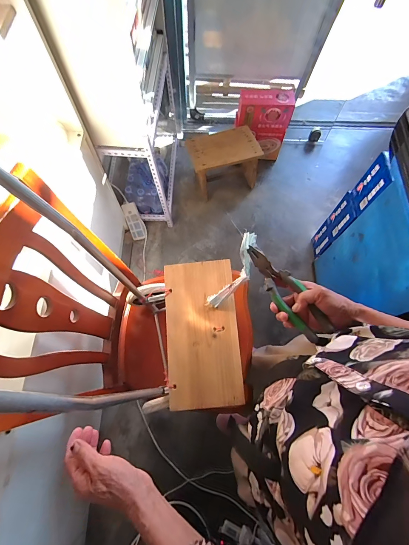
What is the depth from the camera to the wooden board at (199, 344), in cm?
68.2
